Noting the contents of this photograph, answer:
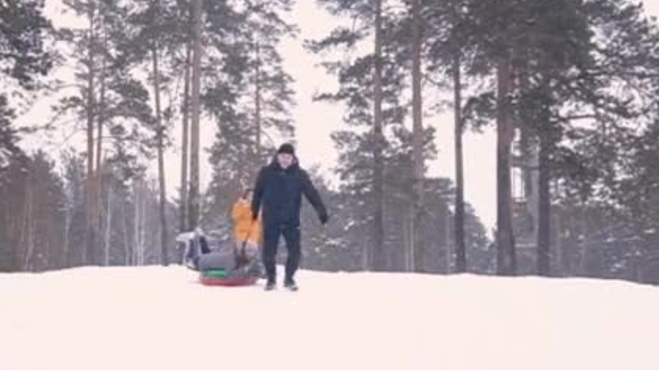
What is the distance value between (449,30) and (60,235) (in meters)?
38.1

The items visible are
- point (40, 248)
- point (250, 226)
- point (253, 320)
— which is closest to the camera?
point (253, 320)

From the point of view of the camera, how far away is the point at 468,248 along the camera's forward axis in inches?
2464

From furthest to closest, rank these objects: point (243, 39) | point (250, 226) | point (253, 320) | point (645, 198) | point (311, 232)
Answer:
1. point (311, 232)
2. point (243, 39)
3. point (645, 198)
4. point (250, 226)
5. point (253, 320)

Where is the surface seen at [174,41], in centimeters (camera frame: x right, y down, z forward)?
(-509, -471, 2039)

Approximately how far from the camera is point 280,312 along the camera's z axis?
6664 millimetres

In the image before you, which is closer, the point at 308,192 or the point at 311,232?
the point at 308,192

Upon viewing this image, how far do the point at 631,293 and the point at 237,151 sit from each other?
21421 millimetres

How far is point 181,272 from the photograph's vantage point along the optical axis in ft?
39.3

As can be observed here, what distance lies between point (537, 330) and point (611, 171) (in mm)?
12785

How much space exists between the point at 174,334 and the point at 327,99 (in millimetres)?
17248

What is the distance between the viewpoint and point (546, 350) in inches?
206

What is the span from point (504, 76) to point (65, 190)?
45.2m

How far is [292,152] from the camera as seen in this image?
8.62 meters

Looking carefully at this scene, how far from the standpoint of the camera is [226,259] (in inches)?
369

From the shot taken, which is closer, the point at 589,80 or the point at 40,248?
the point at 589,80

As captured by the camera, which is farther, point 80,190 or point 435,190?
point 80,190

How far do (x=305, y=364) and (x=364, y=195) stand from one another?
29.8 meters

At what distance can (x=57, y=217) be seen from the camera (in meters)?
44.2

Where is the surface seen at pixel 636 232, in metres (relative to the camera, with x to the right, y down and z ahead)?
(22.23, 3.51, 46.22)

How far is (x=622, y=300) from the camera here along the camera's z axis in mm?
7008

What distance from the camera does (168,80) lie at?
24706mm

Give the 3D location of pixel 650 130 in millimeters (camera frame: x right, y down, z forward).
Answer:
(8633, -1446, 17289)
